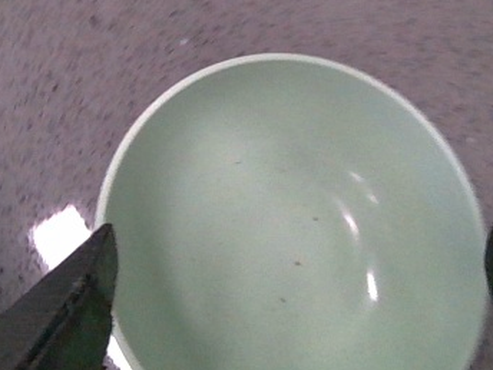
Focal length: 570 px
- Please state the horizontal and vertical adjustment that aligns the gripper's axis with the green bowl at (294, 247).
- 0.012 m to the right; 0.098 m down
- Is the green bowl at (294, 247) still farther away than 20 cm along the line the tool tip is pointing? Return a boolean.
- False
